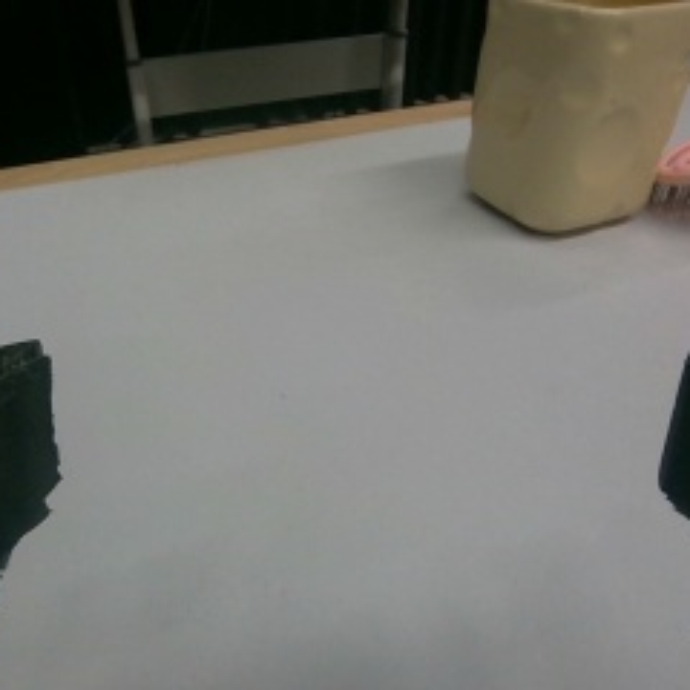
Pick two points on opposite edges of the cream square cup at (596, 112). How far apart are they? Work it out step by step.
Actual size: about 9.8 cm
Edges: (477, 98), (674, 122)
Size in pixels = sqrt((674 - 477)^2 + (122 - 98)^2) = 198 px
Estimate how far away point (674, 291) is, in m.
0.294
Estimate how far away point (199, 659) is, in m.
0.160
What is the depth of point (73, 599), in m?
0.174
